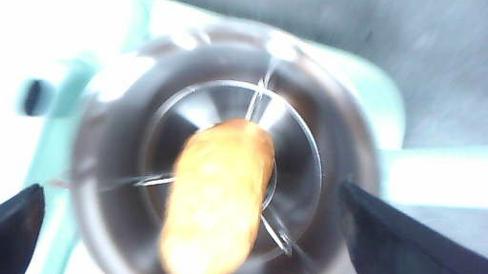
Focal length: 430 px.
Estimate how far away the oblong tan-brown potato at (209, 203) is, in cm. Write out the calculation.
Physical span ≈ 4.3 cm
Edge pixels: (170, 194), (259, 215)
Apparent span = √((259 - 170)² + (215 - 194)²) = 91 px
Distance from the camera = focal length · physical span / apparent span = 430 · 4.3 / 91 = 20.3 cm
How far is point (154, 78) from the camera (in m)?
0.219
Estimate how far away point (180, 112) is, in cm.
25.7
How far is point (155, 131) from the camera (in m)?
0.256
